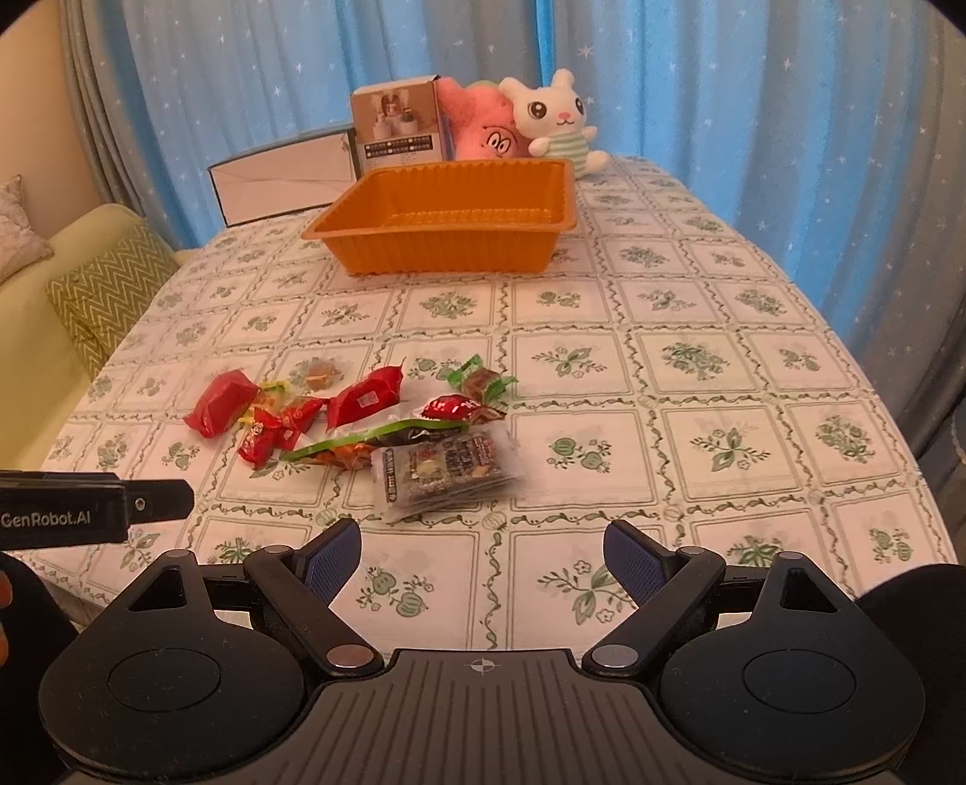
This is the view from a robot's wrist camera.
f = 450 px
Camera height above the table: 0.220m
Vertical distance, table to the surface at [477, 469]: 0.021m
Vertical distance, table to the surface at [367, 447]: 0.023m
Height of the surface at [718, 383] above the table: 0.000m
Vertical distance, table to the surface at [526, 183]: 0.042m
